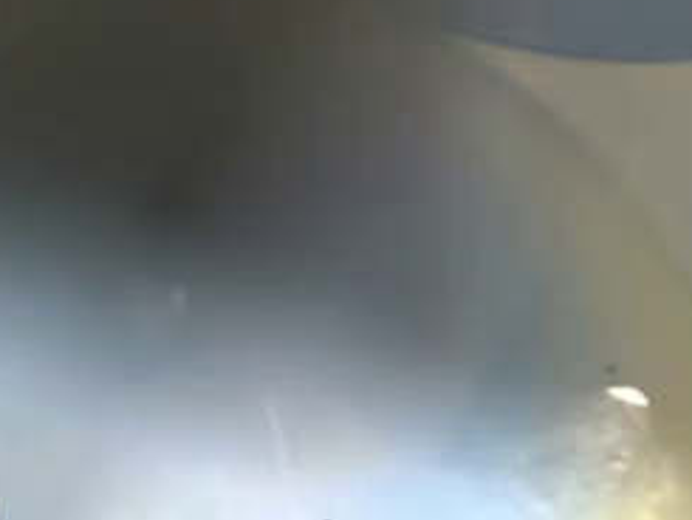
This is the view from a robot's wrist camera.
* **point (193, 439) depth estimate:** 8 cm.
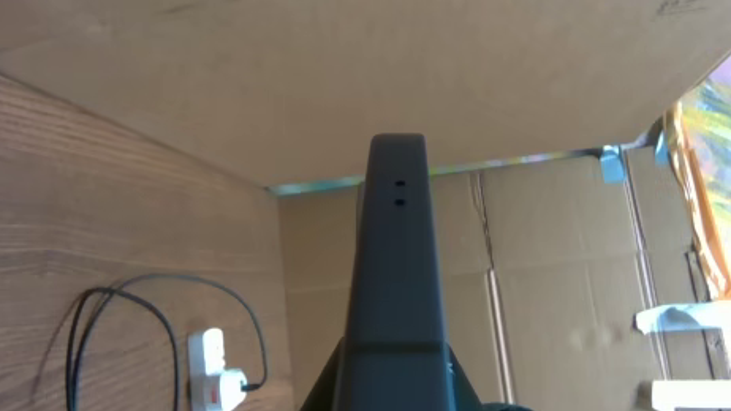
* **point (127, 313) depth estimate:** 60 cm.
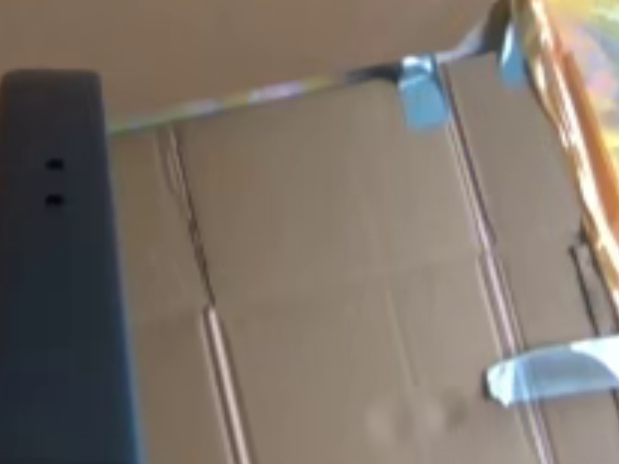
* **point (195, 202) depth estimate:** 108 cm.
